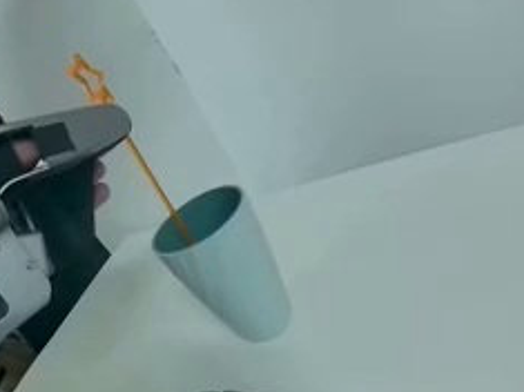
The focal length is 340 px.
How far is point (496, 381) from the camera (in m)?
0.159
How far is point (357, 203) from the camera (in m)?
0.357
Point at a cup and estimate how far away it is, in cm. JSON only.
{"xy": [230, 268], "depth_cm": 23.3}
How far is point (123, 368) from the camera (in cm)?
34.4
